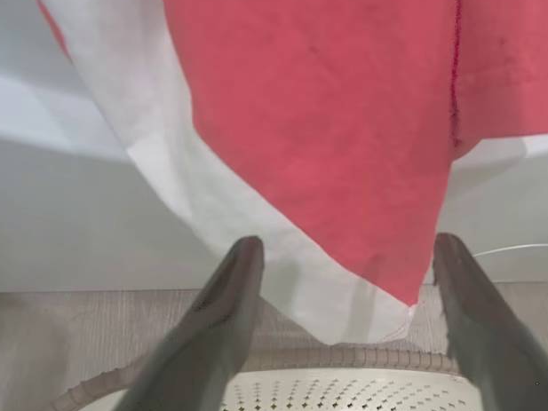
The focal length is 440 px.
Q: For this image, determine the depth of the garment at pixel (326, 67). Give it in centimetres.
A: ~11.4 centimetres
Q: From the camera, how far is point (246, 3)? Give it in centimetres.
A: ~10.8 centimetres
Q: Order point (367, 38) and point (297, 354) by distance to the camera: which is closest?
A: point (367, 38)
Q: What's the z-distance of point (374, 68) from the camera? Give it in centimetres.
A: ~11.3 centimetres
